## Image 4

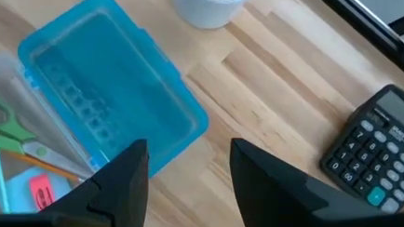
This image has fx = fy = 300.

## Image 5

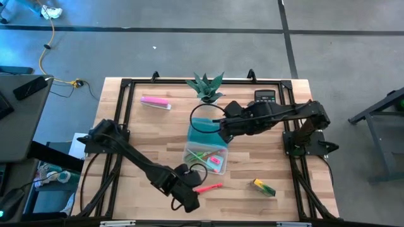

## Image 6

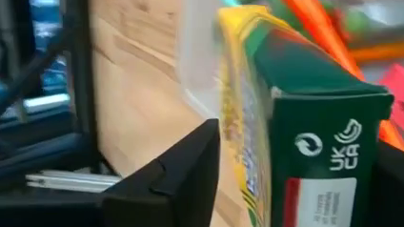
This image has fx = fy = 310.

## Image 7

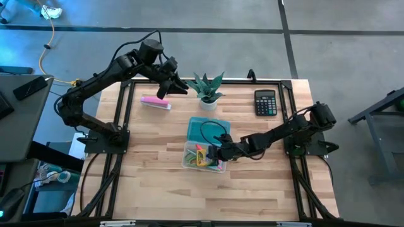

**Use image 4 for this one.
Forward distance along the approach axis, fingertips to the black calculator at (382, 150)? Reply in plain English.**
Something like 24.9 centimeters.

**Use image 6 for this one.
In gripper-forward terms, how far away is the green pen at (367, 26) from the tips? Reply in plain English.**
4.7 centimeters in the pointing direction.

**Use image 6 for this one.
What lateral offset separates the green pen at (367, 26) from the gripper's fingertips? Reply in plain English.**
Probably 4.5 centimeters to the right.

